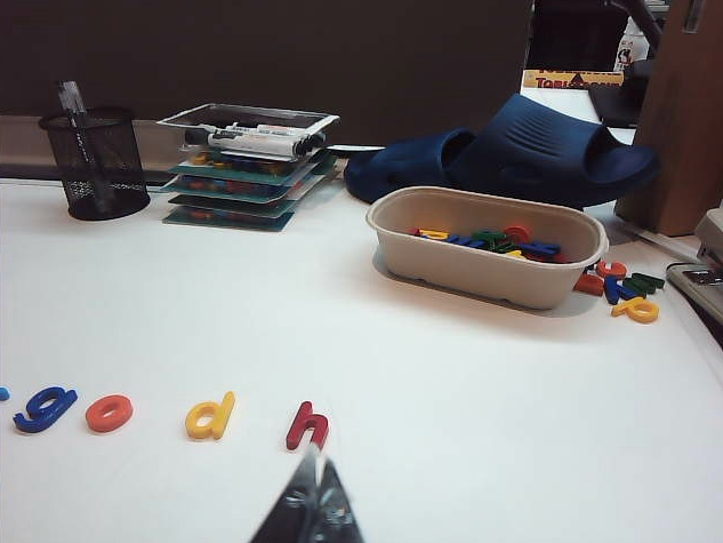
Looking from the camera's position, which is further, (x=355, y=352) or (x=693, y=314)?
(x=693, y=314)

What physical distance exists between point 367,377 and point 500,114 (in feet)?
0.96

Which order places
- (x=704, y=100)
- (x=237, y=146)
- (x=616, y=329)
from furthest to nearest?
1. (x=237, y=146)
2. (x=704, y=100)
3. (x=616, y=329)

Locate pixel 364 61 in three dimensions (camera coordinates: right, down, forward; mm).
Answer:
(4, -261, 647)

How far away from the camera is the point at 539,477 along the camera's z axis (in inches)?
10.66

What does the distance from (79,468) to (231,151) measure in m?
0.37

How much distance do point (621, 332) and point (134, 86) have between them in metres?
0.66

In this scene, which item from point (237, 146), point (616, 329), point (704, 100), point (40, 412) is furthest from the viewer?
point (237, 146)

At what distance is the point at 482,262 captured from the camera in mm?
388

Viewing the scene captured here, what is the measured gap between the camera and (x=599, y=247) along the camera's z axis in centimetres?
38.5

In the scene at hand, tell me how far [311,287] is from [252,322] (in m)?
0.06

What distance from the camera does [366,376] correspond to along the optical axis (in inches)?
13.31

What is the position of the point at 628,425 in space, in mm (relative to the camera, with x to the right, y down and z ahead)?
(155, 89, 301)

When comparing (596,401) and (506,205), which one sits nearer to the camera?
(596,401)

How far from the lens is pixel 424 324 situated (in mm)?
388

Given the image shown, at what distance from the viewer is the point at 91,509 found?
0.843 ft

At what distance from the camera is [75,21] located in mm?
671

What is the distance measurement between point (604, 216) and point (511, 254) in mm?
180

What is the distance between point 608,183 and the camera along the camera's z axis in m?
0.45

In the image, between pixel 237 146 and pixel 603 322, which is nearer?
pixel 603 322

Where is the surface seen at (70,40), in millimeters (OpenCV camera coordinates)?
(-381, -302, 684)

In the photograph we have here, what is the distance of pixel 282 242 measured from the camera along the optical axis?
0.51 meters

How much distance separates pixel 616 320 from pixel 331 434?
0.24m
